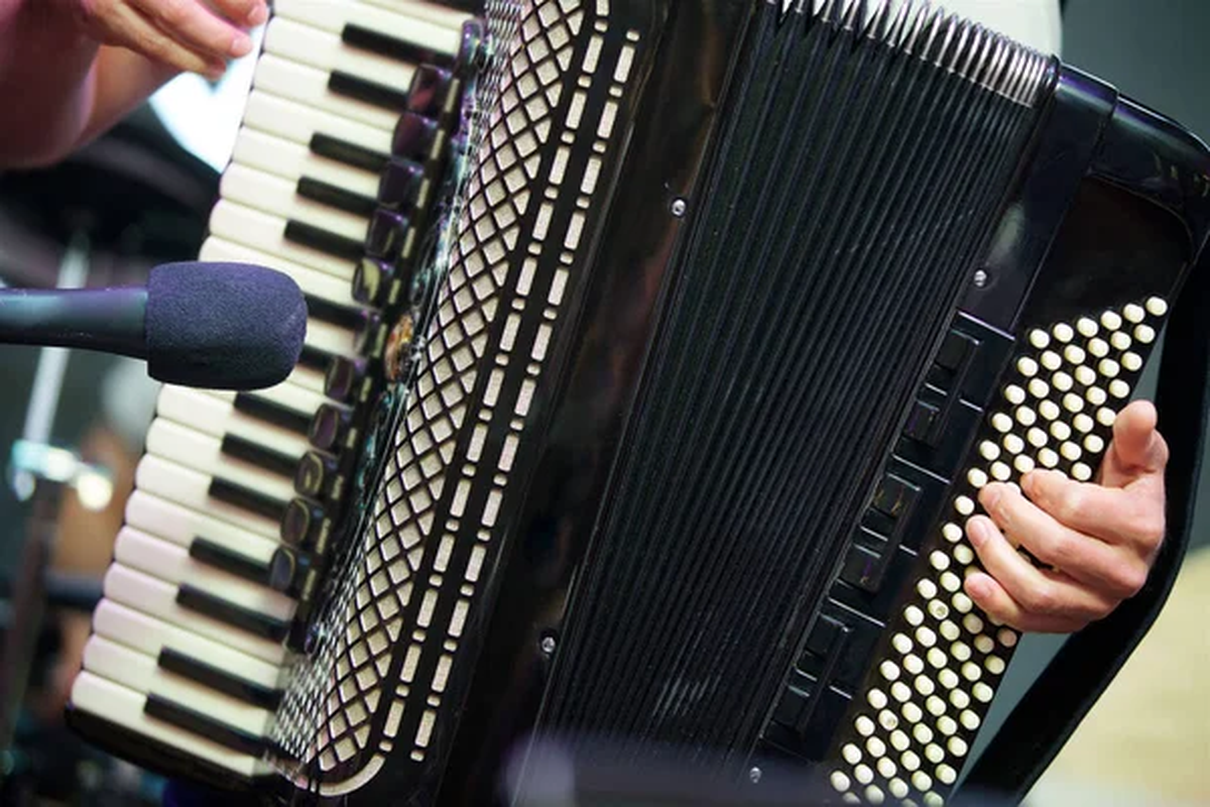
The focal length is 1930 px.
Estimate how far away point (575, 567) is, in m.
1.216
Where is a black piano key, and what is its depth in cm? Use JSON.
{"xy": [220, 680], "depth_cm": 130.0}
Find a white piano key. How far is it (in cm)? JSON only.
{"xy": [150, 727], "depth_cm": 130.9}
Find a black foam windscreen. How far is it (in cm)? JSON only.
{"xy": [222, 325], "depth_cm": 87.6}
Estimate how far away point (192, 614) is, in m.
1.306
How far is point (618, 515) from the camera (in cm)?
122.6
